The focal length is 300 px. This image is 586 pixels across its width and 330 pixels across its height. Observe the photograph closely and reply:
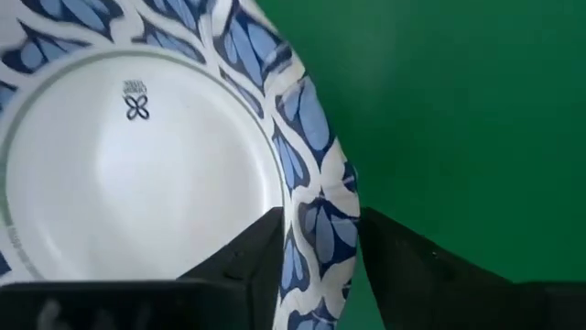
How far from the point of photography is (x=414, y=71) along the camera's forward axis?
11.7 centimetres

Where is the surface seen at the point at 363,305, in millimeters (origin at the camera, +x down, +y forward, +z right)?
(63, 136, 32)

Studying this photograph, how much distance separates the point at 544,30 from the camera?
11.2cm

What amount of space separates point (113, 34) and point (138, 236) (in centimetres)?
8.6

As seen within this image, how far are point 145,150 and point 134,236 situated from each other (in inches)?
1.57

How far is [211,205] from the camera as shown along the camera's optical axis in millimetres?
131

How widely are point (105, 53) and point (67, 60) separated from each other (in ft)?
0.053

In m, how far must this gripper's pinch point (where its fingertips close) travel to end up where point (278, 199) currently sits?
0.021

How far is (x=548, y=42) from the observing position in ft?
0.370

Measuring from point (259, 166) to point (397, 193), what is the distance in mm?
60

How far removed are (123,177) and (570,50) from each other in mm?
190

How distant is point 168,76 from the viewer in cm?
12.0

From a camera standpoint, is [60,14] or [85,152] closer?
[60,14]

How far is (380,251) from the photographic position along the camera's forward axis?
0.278 ft

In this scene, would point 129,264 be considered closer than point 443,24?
No

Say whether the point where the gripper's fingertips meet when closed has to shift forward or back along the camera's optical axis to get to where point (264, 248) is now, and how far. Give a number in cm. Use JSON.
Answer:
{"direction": "back", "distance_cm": 3.7}

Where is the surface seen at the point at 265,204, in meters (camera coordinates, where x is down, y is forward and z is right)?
(0.015, 0.124, -0.012)

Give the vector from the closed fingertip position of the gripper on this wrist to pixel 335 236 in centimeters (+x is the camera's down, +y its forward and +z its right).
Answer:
(0.2, -2.0, 0.2)

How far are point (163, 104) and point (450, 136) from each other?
120 millimetres

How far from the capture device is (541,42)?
113 millimetres

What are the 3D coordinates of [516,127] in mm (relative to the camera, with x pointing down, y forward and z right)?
(-16, 119, 90)

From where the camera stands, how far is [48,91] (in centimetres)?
12.3

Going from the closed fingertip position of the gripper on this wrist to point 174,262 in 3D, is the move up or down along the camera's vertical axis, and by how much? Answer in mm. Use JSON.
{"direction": "down", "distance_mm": 24}

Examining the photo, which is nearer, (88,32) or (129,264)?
(88,32)

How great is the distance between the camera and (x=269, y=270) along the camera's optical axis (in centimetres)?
7.6
